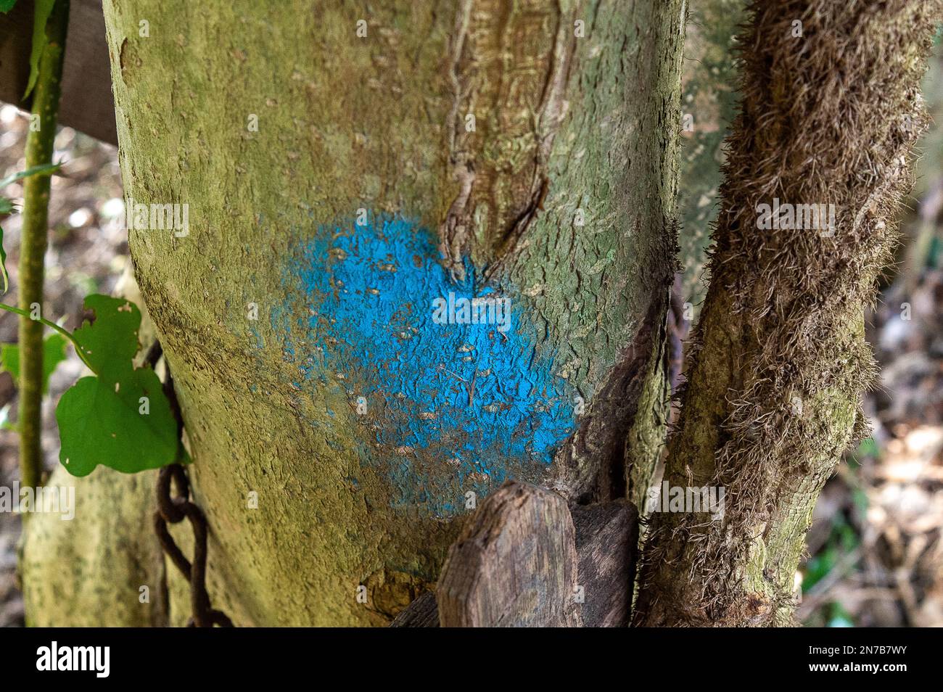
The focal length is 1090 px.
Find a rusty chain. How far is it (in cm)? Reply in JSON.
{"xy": [182, 511], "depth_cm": 49.8}
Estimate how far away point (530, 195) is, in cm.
37.2
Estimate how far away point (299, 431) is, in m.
0.42
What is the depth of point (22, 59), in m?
0.51
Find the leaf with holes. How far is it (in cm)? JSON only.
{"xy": [114, 399], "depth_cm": 46.6}
